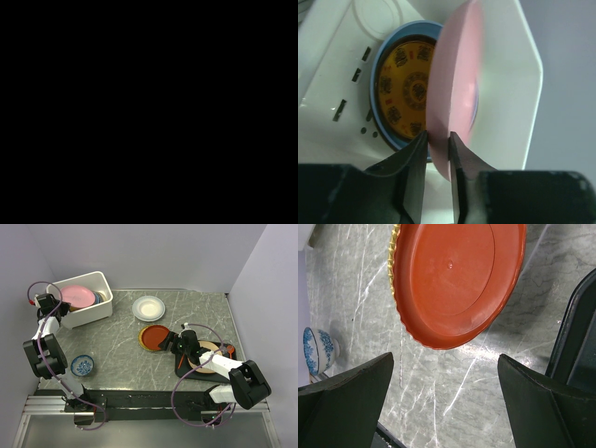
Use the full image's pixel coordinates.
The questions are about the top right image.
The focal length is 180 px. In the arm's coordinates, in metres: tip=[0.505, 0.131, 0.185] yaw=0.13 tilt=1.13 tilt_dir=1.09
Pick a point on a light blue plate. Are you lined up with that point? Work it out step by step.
Light blue plate: at (374, 100)
Going straight down, the gripper lands at: (439, 134)
Gap right in the picture ≈ -0.001 m
Gap up in the picture ≈ 0.028 m
Picture right, in the arm's axes = (cos(yaw), sin(yaw)) = (cos(0.13), sin(0.13)) = (0.992, 0.130)
Picture up, in the arm's axes = (-sin(yaw), cos(yaw)) = (-0.130, 0.992)
Move = gap right * picture right + gap up * picture up = -0.001 * (0.992, 0.130) + 0.028 * (-0.130, 0.992) = (-0.005, 0.028) m
Goal = tip + move = (0.505, 0.131) + (-0.005, 0.028) = (0.500, 0.159) m
Distance to move = sqrt((-0.005)^2 + 0.028^2) = 0.028 m
Lined up (within 0.02 m)? 0.028 >= 0.02, so no
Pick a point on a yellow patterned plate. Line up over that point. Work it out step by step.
Yellow patterned plate: at (407, 88)
Going straight down, the gripper lands at: (439, 134)
Gap right in the picture ≈ 0.050 m (measured in the arm's xy plane; from this camera angle, the point appears left of the landing spot)
Gap up in the picture ≈ 0.046 m
Picture right, in the arm's axes = (cos(yaw), sin(yaw)) = (cos(0.13), sin(0.13)) = (0.992, 0.130)
Picture up, in the arm's axes = (-sin(yaw), cos(yaw)) = (-0.130, 0.992)
Move = gap right * picture right + gap up * picture up = 0.050 * (0.992, 0.130) + 0.046 * (-0.130, 0.992) = (0.044, 0.052) m
Goal = tip + move = (0.505, 0.131) + (0.044, 0.052) = (0.549, 0.183) m
Distance to move = sqrt(0.044^2 + 0.052^2) = 0.068 m
Lined up already (within 0.02 m)? 0.068 >= 0.02, so no
